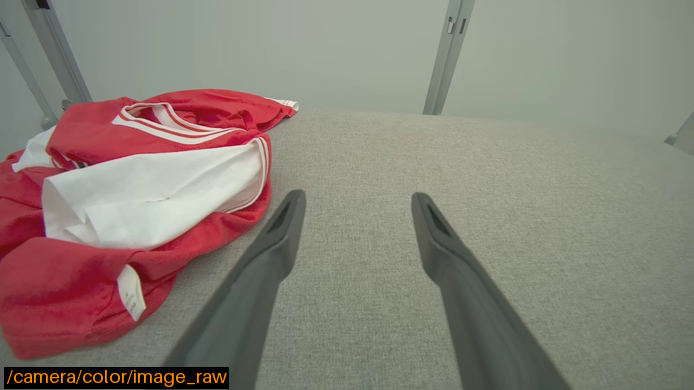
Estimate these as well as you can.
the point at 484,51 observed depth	0.684 m
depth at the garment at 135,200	0.175 m
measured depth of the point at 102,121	0.244 m
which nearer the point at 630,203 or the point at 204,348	the point at 204,348
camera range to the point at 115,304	0.157 m
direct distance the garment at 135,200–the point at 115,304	0.066 m
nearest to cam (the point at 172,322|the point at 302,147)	the point at 172,322
